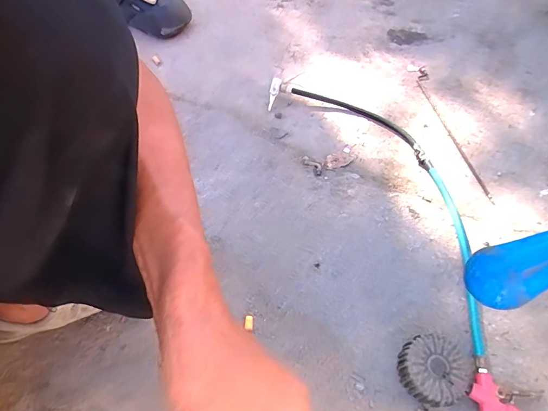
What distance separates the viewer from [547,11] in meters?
0.832

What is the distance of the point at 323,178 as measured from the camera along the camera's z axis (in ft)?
1.939

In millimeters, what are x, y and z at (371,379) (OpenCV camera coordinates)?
(113, 202, 425)

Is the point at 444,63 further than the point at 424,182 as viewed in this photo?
Yes

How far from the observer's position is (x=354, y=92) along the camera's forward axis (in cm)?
68.5

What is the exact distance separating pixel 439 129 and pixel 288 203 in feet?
0.993

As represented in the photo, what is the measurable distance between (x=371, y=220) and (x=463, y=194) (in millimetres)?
153

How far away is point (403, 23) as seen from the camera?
32.52 inches

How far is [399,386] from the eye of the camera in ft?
1.376

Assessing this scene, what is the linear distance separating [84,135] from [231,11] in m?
0.835

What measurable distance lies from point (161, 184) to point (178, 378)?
0.134 metres

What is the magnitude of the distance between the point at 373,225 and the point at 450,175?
16.2cm

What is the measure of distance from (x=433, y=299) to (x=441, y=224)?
0.115 meters

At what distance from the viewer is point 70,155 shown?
0.564ft

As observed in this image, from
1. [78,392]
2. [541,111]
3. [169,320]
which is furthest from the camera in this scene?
[541,111]

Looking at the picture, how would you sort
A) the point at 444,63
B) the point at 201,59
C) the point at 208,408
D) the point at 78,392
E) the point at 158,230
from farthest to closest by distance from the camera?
the point at 201,59
the point at 444,63
the point at 78,392
the point at 158,230
the point at 208,408

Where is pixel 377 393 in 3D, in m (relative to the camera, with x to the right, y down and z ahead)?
(0.118, 0.216, 0.418)

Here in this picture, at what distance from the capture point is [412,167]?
0.590 metres

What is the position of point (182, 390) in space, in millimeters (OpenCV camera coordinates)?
(-50, 101, 200)

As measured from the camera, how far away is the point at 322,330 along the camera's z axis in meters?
0.456

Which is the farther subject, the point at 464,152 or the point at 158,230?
the point at 464,152

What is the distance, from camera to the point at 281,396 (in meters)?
0.214

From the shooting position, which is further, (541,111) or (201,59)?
(201,59)
